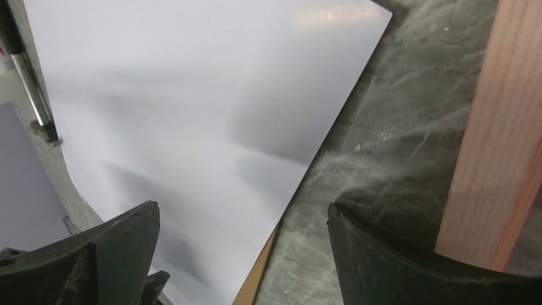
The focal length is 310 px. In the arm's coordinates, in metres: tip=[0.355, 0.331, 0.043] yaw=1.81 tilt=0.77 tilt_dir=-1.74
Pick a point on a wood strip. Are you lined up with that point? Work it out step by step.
Wood strip: at (484, 191)
Where the gripper would land if lowered vertically: (275, 184)
Error right in the picture ~ 0.083 m
Error up in the picture ~ 0.038 m (measured parallel to the ground, though from here the point appears below the landing spot)
Picture right, in the arm's axes = (cos(yaw), sin(yaw)) = (cos(1.81), sin(1.81)) = (-0.237, 0.972)
Picture up, in the arm's axes = (-sin(yaw), cos(yaw)) = (-0.972, -0.237)
Move = error right * picture right + error up * picture up = 0.083 * (-0.237, 0.972) + 0.038 * (-0.972, -0.237) = (-0.057, 0.072) m
New position = tip + move = (0.355, 0.331) + (-0.057, 0.072) = (0.298, 0.403) m
Length of the move = sqrt((-0.057)**2 + 0.072**2) = 0.092 m
Lined up (within 0.02 m)? 0.092 >= 0.02, so no
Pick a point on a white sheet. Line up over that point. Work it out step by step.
White sheet: at (200, 86)
Where the gripper would land if lowered vertically: (275, 184)
Error right in the picture ~ -0.054 m
Error up in the picture ~ 0.041 m
Picture right, in the arm's axes = (cos(yaw), sin(yaw)) = (cos(1.81), sin(1.81)) = (-0.237, 0.972)
Picture up, in the arm's axes = (-sin(yaw), cos(yaw)) = (-0.972, -0.237)
Move = error right * picture right + error up * picture up = -0.054 * (-0.237, 0.972) + 0.041 * (-0.972, -0.237) = (-0.027, -0.062) m
New position = tip + move = (0.355, 0.331) + (-0.027, -0.062) = (0.328, 0.269) m
Length of the move = sqrt((-0.027)**2 + (-0.062)**2) = 0.068 m
Lined up before moving (within 0.02 m)? 0.068 >= 0.02, so no
